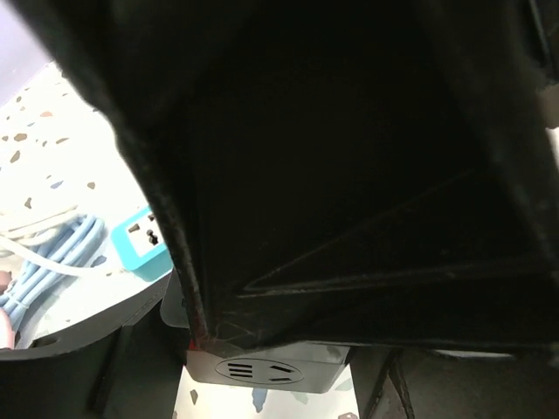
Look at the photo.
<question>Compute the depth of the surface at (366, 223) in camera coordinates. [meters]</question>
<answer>0.050 meters.</answer>
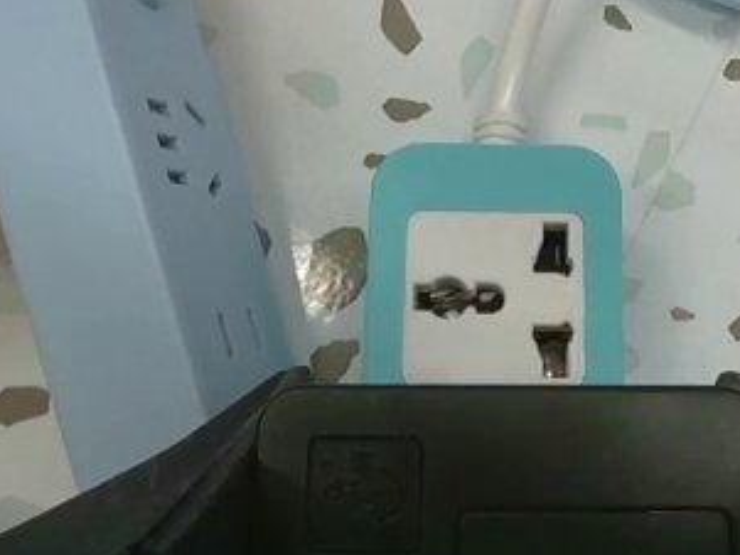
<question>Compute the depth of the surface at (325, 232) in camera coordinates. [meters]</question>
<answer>0.220 meters.</answer>
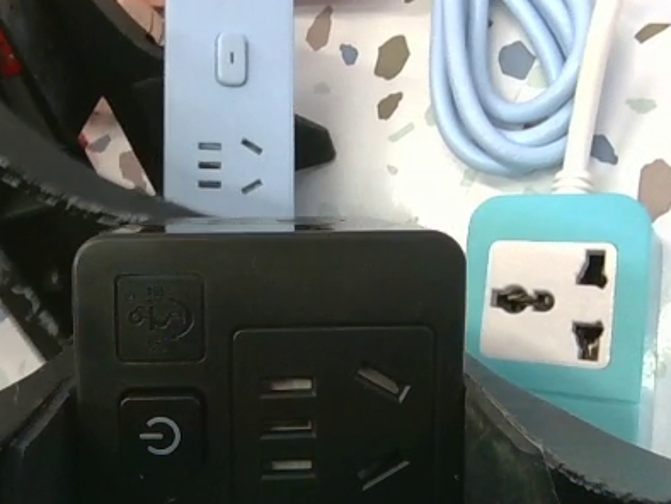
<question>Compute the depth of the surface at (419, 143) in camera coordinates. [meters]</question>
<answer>0.254 meters.</answer>
